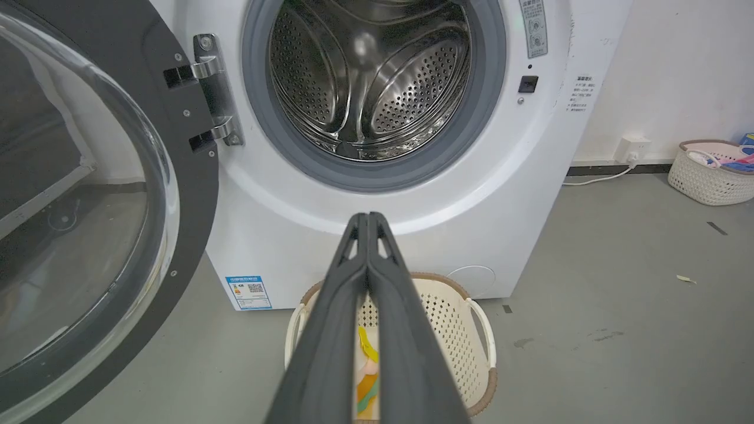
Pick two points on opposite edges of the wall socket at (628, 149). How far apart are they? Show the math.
True size: about 11.4 cm
Edge pixels: (616, 149), (648, 149)
Apparent size = 648 - 616 = 32 px
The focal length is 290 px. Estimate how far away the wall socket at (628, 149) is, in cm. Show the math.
Depth = focal length * true size / apparent size = 290 * 11.4 / 32 = 103.3 cm
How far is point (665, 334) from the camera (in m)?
0.578
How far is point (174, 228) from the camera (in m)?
0.265
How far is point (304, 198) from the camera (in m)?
0.470
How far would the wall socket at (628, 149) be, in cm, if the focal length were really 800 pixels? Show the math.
Depth = focal length * true size / apparent size = 800 * 11.4 / 32 = 285.0 cm
